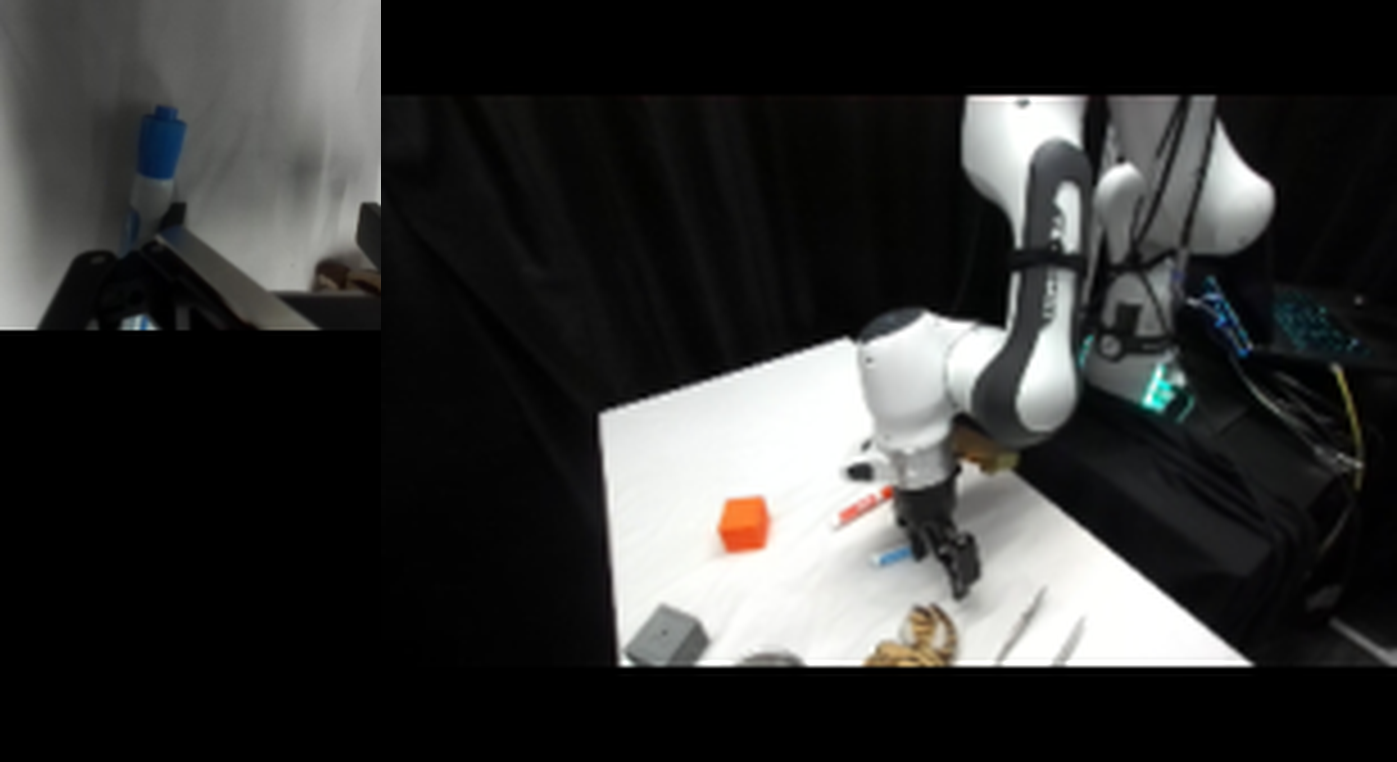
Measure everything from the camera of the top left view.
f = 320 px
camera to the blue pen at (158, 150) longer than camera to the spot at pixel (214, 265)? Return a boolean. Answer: True
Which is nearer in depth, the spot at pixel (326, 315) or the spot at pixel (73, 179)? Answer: The spot at pixel (326, 315)
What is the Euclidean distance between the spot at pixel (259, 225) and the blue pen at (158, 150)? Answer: 2.9 inches
